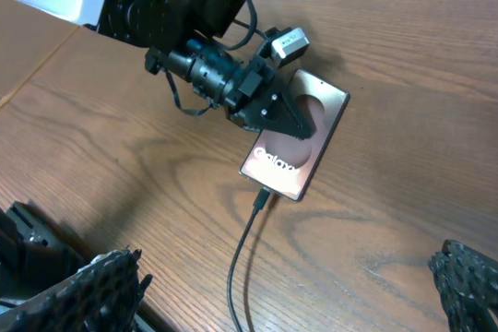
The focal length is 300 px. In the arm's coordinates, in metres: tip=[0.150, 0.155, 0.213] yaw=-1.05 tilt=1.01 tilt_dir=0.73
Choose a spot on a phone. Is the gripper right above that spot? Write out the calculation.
Phone: pixel (280, 162)
Going straight down, the gripper lands at: (355, 321)
Offset right in the picture ≈ -0.065 m
Offset up in the picture ≈ 0.169 m
Picture right, in the arm's axes = (cos(yaw), sin(yaw)) = (cos(-1.05), sin(-1.05)) = (0.498, -0.867)
Picture up, in the arm's axes = (-sin(yaw), cos(yaw)) = (0.867, 0.498)
Move = offset right * picture right + offset up * picture up = -0.065 * (0.498, -0.867) + 0.169 * (0.867, 0.498) = (0.114, 0.141) m
Target = tip + move = (0.150, 0.155) + (0.114, 0.141) = (0.264, 0.296) m
Distance to move = sqrt(0.114^2 + 0.141^2) = 0.181 m
Lined up (within 0.02 m)? 0.181 >= 0.02, so no
